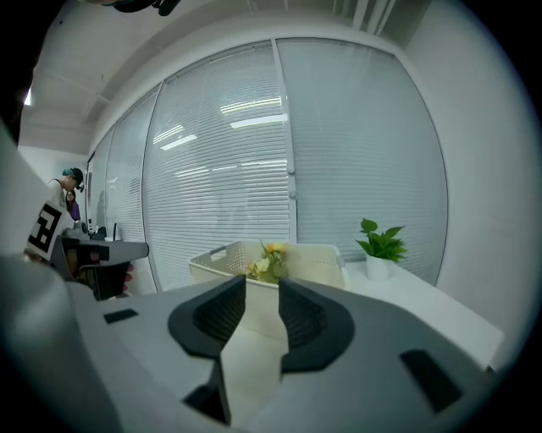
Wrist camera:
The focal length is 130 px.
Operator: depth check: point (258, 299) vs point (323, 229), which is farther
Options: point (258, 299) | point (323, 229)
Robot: point (323, 229)
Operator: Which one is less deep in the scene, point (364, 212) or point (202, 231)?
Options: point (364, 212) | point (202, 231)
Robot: point (364, 212)
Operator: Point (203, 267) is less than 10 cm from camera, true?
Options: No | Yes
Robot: No
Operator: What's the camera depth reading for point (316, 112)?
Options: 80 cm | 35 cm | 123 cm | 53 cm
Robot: 53 cm
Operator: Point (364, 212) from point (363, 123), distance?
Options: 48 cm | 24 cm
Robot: 48 cm
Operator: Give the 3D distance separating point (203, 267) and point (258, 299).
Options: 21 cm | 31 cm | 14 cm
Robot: 14 cm
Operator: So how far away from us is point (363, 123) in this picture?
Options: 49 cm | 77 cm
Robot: 49 cm
